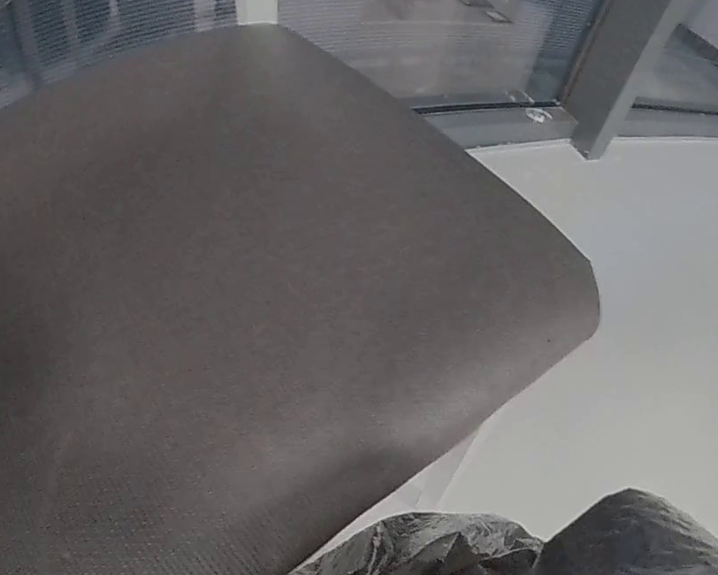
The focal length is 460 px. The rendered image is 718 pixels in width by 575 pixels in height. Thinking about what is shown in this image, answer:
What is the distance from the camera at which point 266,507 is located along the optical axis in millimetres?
135

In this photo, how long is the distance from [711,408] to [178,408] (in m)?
0.87

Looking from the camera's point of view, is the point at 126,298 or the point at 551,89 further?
the point at 551,89

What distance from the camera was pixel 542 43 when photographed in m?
1.02

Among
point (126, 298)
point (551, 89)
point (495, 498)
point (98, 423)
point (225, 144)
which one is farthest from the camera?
point (551, 89)

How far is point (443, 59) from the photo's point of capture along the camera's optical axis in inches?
38.78

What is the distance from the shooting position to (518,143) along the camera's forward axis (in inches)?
43.33

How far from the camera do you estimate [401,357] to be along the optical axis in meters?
0.17

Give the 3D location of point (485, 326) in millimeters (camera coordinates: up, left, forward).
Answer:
(-15, -51, 183)

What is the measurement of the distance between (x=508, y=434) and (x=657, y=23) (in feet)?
3.03

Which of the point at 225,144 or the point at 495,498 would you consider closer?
the point at 225,144

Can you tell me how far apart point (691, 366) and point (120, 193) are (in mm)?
894

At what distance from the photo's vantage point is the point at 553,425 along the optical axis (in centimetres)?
62.5

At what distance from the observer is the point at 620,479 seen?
563mm

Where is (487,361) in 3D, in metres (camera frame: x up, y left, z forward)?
(-0.028, -0.050, 0.175)

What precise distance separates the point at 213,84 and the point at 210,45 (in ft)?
0.23

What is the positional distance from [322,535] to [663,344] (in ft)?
2.74

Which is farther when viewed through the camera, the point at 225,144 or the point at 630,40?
the point at 630,40

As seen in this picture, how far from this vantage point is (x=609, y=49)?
3.143 ft

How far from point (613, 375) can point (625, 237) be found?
0.40 metres

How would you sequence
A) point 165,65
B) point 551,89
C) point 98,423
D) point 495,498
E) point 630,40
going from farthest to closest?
point 551,89 > point 630,40 > point 495,498 > point 165,65 > point 98,423

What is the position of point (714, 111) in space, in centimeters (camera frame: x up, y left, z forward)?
(76.1, -124.2, 139.7)

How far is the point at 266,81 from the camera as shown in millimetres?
298
